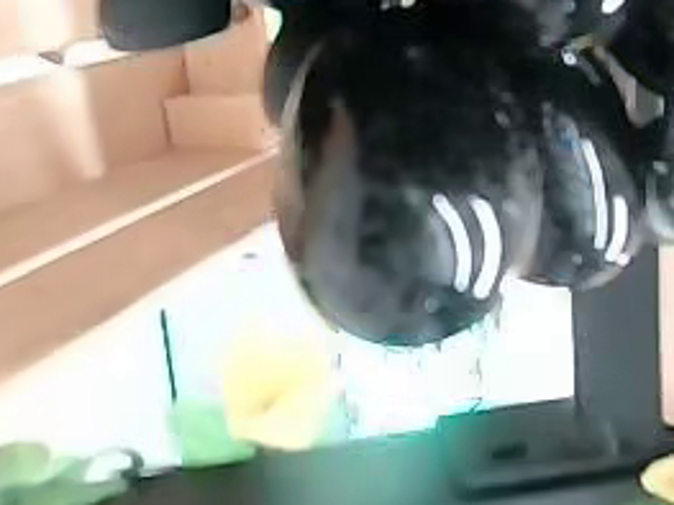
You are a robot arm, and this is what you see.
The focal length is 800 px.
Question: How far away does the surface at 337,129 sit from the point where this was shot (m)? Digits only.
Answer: 0.072

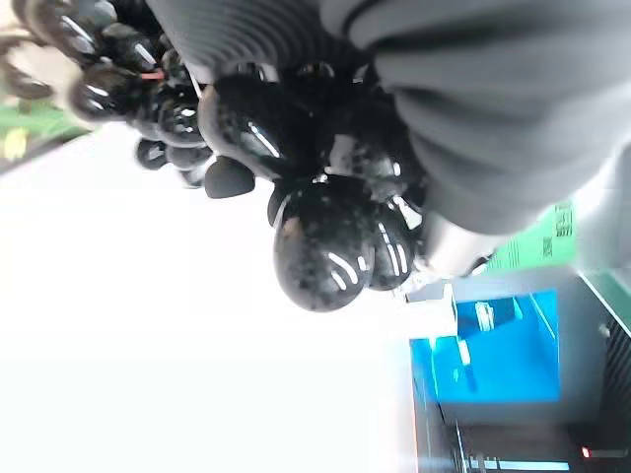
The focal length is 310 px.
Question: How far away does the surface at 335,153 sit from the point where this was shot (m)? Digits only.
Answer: 0.076

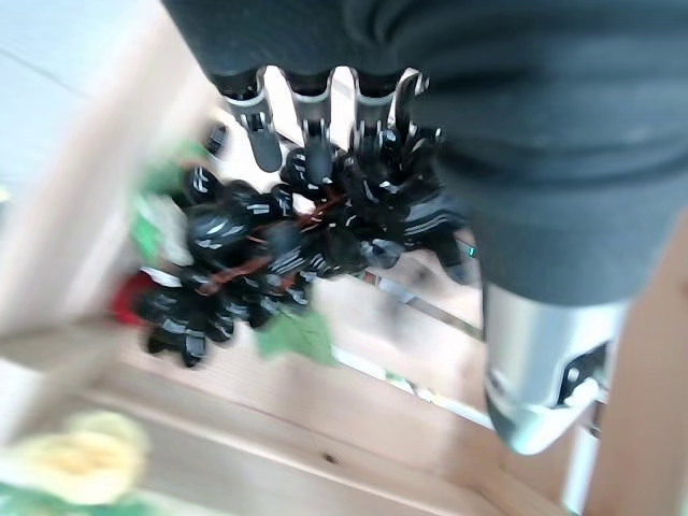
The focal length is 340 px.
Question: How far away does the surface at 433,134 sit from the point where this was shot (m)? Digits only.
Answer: 0.143

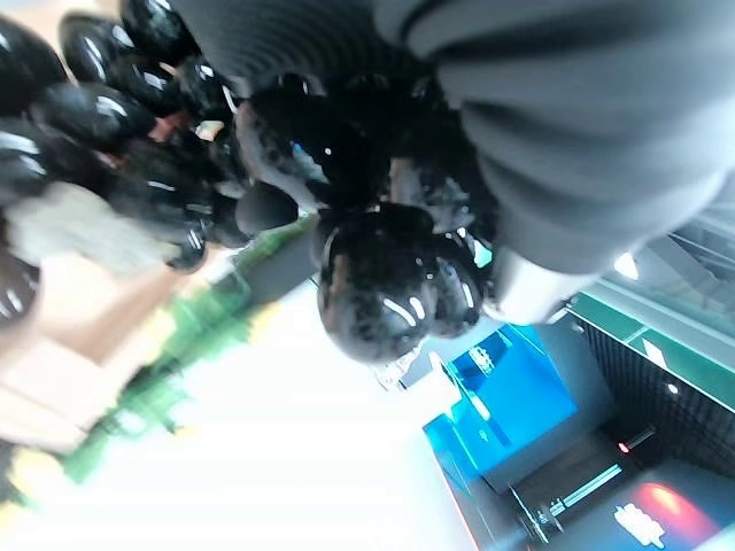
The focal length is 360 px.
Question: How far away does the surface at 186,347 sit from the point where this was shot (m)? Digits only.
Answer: 0.224

